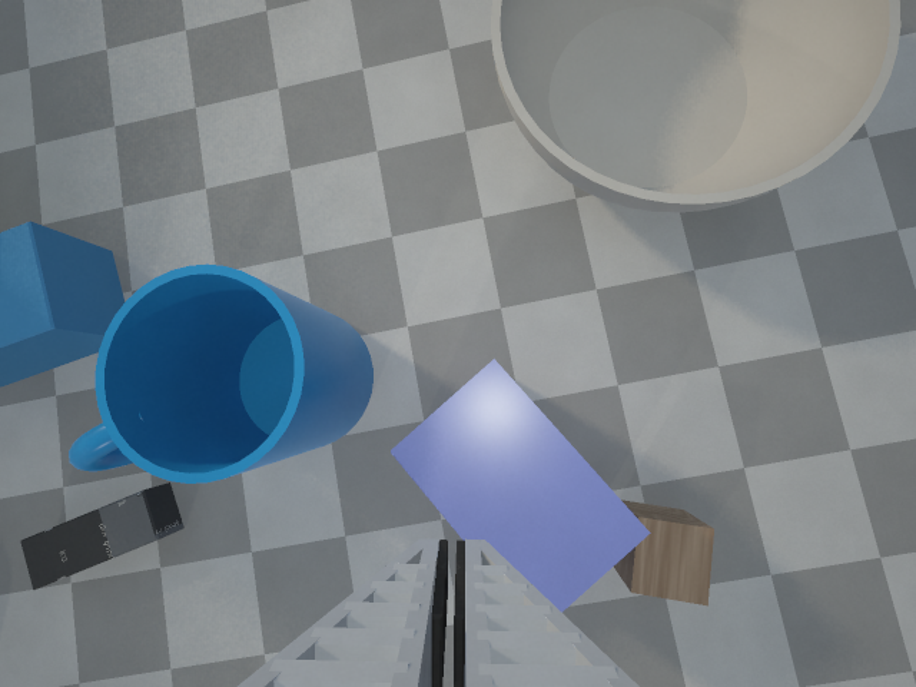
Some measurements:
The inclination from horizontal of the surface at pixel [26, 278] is 0°.
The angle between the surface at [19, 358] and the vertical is 0°.
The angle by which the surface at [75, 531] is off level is 0°.
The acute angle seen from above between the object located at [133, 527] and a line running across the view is 22°.
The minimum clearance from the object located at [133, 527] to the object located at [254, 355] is 0.8 inches.
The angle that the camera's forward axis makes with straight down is 7°.
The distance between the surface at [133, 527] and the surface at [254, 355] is 3.5 inches.
